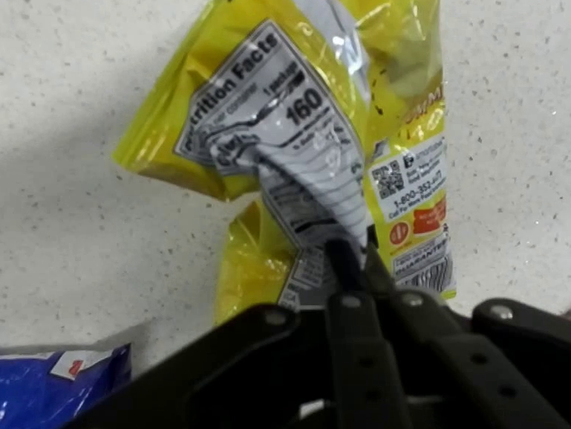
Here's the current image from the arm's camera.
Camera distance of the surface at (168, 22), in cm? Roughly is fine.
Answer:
22 centimeters from the camera.
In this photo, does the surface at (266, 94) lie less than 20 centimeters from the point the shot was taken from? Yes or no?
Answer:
yes
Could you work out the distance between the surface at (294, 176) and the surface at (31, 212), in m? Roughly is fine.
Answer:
Roughly 0.16 meters.
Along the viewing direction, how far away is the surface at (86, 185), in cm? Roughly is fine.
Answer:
It's about 24 centimeters away.
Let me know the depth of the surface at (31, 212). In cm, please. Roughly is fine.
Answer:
About 24 centimeters.
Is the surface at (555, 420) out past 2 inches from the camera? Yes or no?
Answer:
yes
